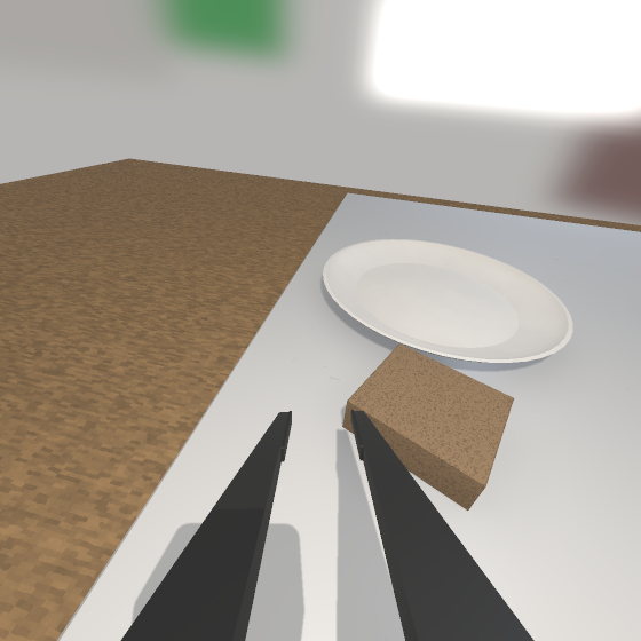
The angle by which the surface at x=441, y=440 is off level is 0 deg.
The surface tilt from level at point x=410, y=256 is 22 deg.
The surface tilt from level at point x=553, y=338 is 33 deg.
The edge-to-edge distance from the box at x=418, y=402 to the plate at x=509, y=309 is 0.5 cm.
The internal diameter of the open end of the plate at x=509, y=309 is 23.8 cm.
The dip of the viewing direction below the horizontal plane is 35 deg.
